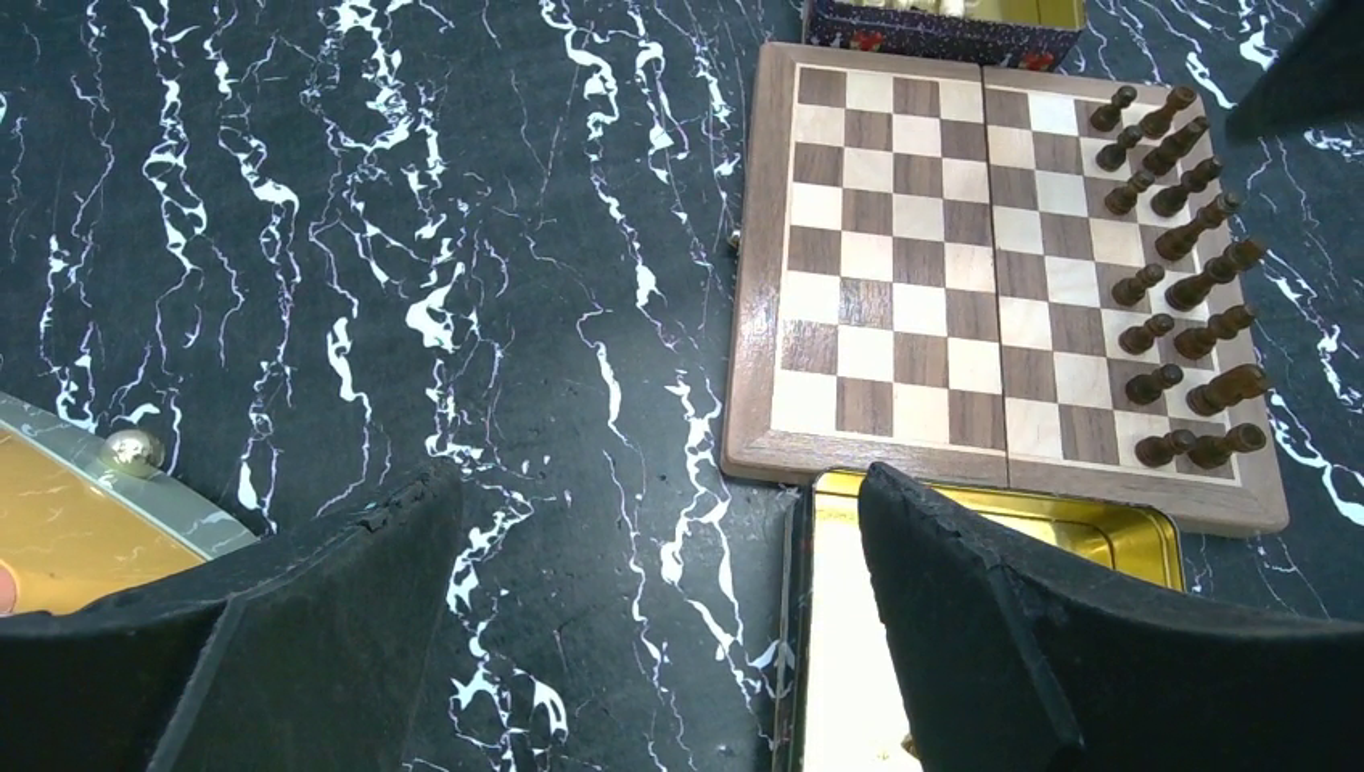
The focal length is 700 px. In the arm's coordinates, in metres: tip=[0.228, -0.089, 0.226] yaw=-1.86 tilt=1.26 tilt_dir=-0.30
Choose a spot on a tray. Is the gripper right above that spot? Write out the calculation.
Tray: at (840, 708)
Going straight down, the gripper lands at: (647, 588)
Offset right in the image: about 0.092 m
Offset up in the image: about -0.055 m
Image right, in the arm's axes = (cos(yaw), sin(yaw)) = (cos(-1.86), sin(-1.86)) = (-0.285, -0.958)
Image up, in the arm's axes = (-sin(yaw), cos(yaw)) = (0.958, -0.285)
Move = offset right * image right + offset up * image up = 0.092 * (-0.285, -0.958) + (-0.055) * (0.958, -0.285) = (-0.079, -0.072) m
Goal = tip + move = (0.228, -0.089) + (-0.079, -0.072) = (0.149, -0.161) m
Length of the move = sqrt((-0.079)^2 + (-0.072)^2) = 0.107 m
Lined up (within 0.02 m)? 0.107 >= 0.02, so no
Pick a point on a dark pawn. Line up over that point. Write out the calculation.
Dark pawn: at (1157, 449)
Going straight down, the gripper lands at: (647, 588)
Offset right in the image: about 0.254 m
Offset up in the image: about 0.064 m
Image right, in the arm's axes = (cos(yaw), sin(yaw)) = (cos(-1.86), sin(-1.86)) = (-0.285, -0.958)
Image up, in the arm's axes = (-sin(yaw), cos(yaw)) = (0.958, -0.285)
Move = offset right * image right + offset up * image up = 0.254 * (-0.285, -0.958) + 0.064 * (0.958, -0.285) = (-0.011, -0.262) m
Goal = tip + move = (0.228, -0.089) + (-0.011, -0.262) = (0.217, -0.351) m
Length of the move = sqrt((-0.011)^2 + (-0.262)^2) = 0.262 m
Lined up already (within 0.02 m)? 0.262 >= 0.02, so no
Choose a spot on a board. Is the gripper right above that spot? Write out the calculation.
Board: at (930, 361)
Going straight down, the gripper lands at: (647, 588)
Offset right in the image: about 0.148 m
Offset up in the image: about 0.115 m
Image right, in the arm's axes = (cos(yaw), sin(yaw)) = (cos(-1.86), sin(-1.86)) = (-0.285, -0.958)
Image up, in the arm's axes = (-sin(yaw), cos(yaw)) = (0.958, -0.285)
Move = offset right * image right + offset up * image up = 0.148 * (-0.285, -0.958) + 0.115 * (0.958, -0.285) = (0.068, -0.175) m
Goal = tip + move = (0.228, -0.089) + (0.068, -0.175) = (0.296, -0.264) m
Length of the move = sqrt(0.068^2 + (-0.175)^2) = 0.188 m
Lined up (within 0.02 m)? 0.188 >= 0.02, so no
